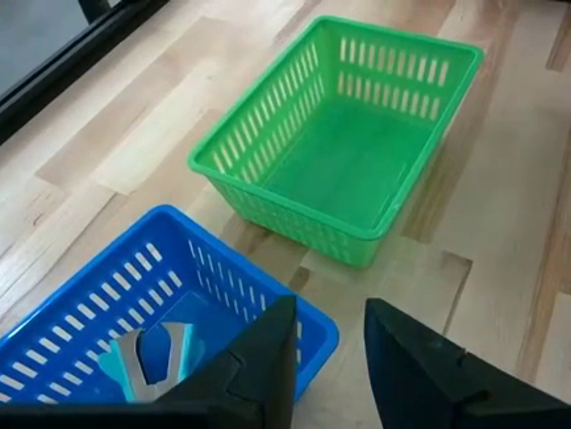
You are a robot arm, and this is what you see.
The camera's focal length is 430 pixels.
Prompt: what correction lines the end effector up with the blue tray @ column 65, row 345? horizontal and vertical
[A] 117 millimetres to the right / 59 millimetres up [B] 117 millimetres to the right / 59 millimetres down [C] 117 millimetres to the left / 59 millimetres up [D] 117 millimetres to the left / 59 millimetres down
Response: D

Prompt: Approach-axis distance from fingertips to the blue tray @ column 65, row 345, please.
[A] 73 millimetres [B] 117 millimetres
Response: A

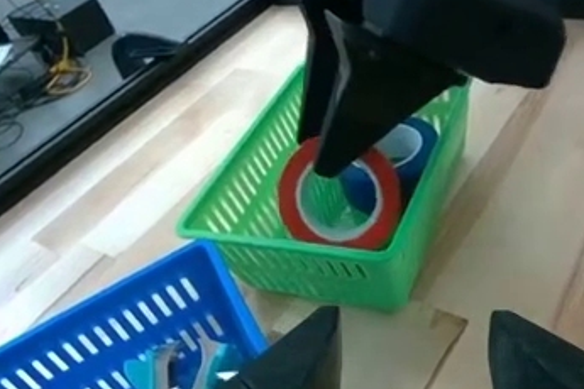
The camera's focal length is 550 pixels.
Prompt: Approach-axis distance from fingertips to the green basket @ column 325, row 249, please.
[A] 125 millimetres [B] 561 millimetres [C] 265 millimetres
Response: A

